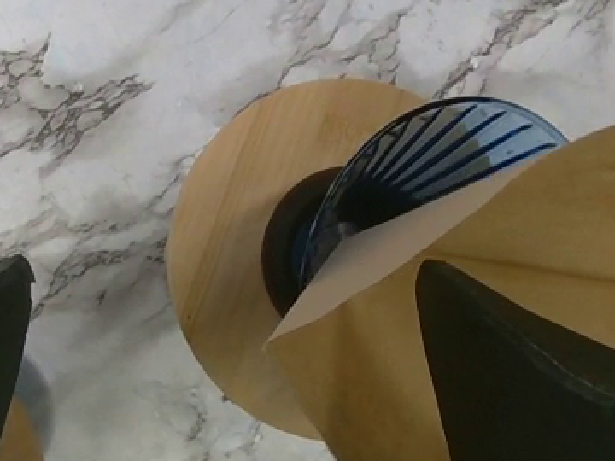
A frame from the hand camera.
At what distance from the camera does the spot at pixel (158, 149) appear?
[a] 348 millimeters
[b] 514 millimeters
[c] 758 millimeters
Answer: [a] 348 millimeters
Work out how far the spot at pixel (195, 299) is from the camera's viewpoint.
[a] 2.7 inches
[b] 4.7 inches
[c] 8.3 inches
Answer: [c] 8.3 inches
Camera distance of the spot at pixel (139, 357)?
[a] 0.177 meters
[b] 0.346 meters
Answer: [b] 0.346 meters
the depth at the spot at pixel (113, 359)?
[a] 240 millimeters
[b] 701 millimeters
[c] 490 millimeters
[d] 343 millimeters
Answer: [d] 343 millimeters
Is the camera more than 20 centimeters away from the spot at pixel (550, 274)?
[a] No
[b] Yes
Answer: [a] No
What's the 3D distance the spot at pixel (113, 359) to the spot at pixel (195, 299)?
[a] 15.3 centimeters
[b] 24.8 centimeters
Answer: [a] 15.3 centimeters
